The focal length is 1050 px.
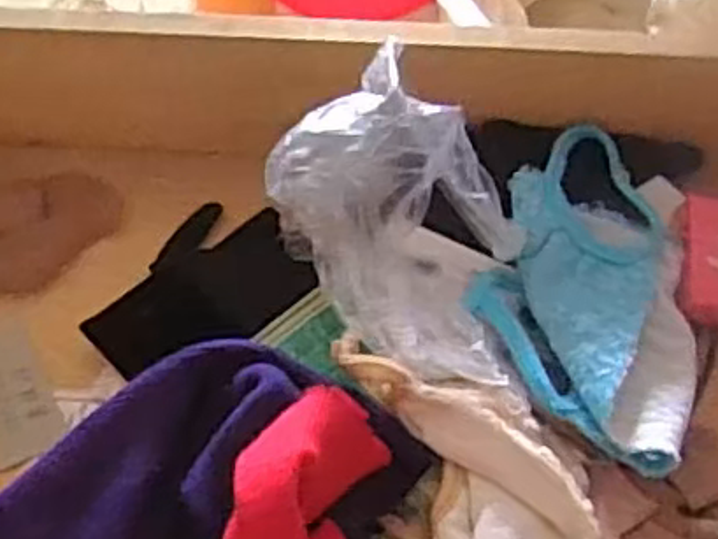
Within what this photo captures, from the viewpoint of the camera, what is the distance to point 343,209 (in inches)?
19.68

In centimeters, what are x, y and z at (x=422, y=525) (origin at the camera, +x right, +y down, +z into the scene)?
(2.7, 11.1, 45.1)

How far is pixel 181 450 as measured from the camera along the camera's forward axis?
17.12 inches

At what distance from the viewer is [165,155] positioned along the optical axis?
23.79 inches

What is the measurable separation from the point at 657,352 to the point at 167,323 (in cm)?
23.9

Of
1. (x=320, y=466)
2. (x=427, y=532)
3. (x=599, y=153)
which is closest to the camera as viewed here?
(x=320, y=466)

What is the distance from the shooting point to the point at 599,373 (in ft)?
1.54

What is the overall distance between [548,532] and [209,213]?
0.25 metres

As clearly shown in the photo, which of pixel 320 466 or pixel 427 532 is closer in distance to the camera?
pixel 320 466

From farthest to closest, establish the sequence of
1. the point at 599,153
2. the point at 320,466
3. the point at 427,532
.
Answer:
the point at 599,153
the point at 427,532
the point at 320,466

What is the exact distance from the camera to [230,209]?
0.58 meters

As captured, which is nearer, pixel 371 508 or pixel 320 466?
pixel 320 466

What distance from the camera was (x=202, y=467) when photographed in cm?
43.2

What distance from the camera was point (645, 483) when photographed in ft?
1.52

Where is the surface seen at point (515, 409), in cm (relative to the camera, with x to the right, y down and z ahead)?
(6.9, 6.2, 46.3)

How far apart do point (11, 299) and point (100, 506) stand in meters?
0.17

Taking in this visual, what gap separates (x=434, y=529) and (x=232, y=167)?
248mm

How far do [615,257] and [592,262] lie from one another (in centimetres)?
1.3

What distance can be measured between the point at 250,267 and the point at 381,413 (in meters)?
0.13

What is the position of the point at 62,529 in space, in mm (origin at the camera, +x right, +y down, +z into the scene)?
(-120, 105, 423)

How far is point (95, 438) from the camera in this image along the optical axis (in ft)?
1.43

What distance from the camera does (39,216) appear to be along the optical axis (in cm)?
57.4

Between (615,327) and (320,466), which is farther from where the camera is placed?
(615,327)
